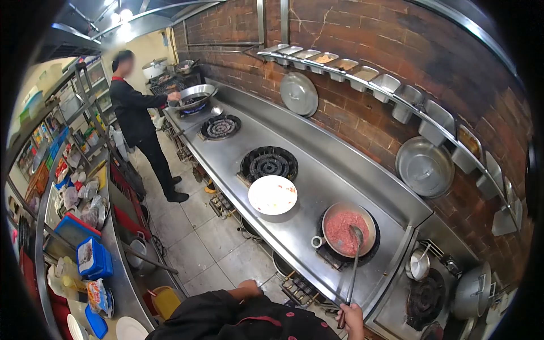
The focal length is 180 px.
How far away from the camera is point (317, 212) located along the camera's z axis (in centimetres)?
83.9

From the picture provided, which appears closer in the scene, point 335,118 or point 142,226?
point 335,118

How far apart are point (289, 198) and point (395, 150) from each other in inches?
23.41

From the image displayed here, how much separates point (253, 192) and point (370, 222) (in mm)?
593

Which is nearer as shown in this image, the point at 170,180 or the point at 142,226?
the point at 142,226

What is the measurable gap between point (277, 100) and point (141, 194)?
6.293 feet

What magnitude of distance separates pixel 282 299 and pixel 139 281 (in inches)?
49.58

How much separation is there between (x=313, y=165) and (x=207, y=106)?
1.208 meters

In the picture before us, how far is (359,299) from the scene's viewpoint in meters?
0.536

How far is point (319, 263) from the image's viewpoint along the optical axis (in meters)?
0.672

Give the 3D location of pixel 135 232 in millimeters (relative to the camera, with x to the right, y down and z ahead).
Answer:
(-1221, 476, 1142)

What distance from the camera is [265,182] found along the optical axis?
87.9 cm

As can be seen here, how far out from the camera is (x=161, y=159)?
1458mm

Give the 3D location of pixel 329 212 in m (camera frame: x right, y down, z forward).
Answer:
(0.271, 0.159, 0.792)

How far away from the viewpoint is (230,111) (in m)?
1.508

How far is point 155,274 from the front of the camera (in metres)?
1.051

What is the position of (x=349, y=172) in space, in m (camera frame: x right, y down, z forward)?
(0.455, -0.036, 0.962)

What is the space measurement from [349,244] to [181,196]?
171.8 cm

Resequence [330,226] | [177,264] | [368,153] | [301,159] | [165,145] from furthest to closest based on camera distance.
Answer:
[165,145] → [177,264] → [301,159] → [368,153] → [330,226]

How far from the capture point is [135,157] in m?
2.143

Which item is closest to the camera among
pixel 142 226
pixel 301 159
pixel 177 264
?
pixel 301 159

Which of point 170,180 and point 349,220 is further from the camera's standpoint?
point 170,180

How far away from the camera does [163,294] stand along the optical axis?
0.835 m
